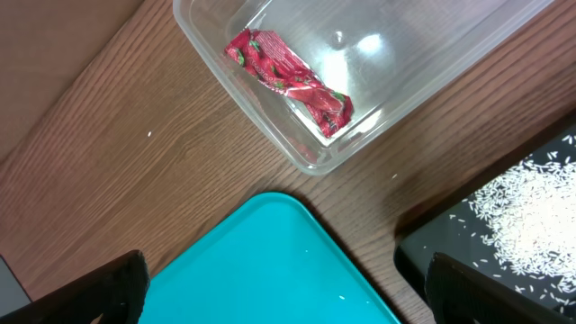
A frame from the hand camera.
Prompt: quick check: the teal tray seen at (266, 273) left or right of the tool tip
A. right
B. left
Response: B. left

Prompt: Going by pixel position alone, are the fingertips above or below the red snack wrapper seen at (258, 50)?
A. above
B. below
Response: B. below

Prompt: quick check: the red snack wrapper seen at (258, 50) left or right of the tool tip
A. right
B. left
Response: B. left

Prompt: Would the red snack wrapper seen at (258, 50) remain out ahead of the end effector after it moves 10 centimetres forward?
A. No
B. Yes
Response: B. Yes

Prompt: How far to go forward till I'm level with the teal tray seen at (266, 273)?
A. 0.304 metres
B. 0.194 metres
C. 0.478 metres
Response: B. 0.194 metres

